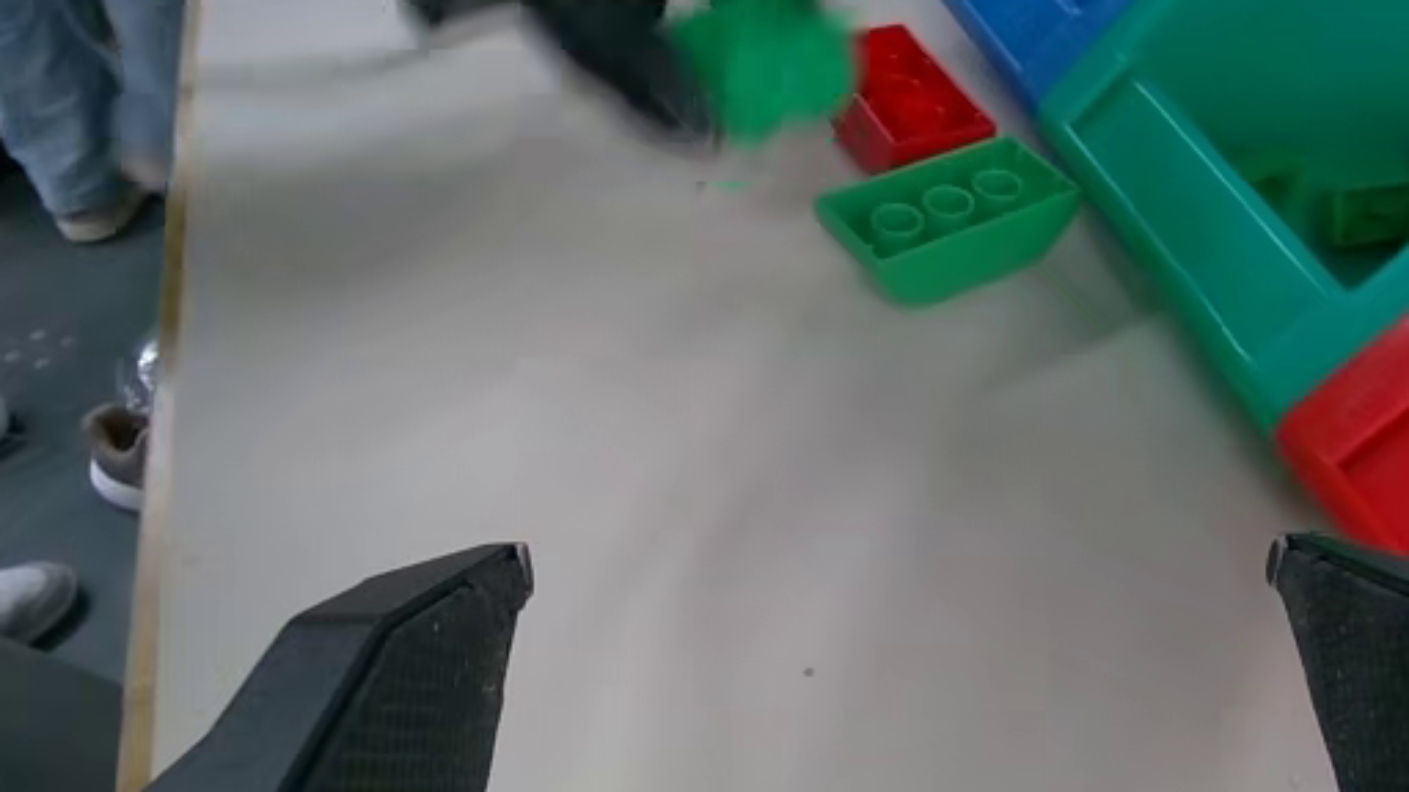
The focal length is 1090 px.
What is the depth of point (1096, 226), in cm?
29.7
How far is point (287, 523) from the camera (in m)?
0.224
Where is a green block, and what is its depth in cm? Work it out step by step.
Pixel: (959, 221)
Opposite edges: (934, 161), (976, 287)
Size in pixels = √((976 - 934)² + (287 - 161)²) = 133 px
Actual size ≈ 3.5 cm
Depth = focal length × actual size / size in pixels = 1090 × 3.5 / 133 = 28.7 cm
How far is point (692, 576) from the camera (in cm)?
21.7
